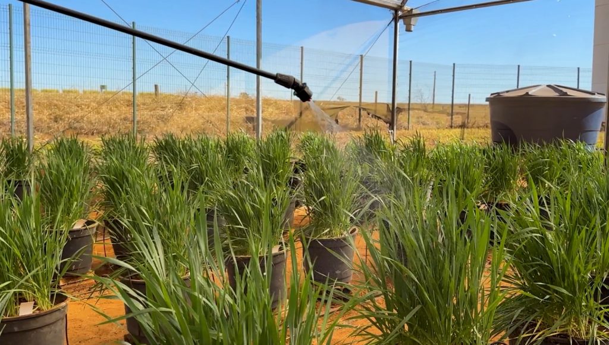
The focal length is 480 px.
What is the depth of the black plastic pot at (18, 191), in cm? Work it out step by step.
Opposite edges: (6, 189), (30, 189)
True size ≈ 16.7 cm
Size in pixels = 30 - 6 = 24 px
Distance from the camera = focal length × true size / size in pixels = 480 × 16.7 / 24 = 334.0 cm
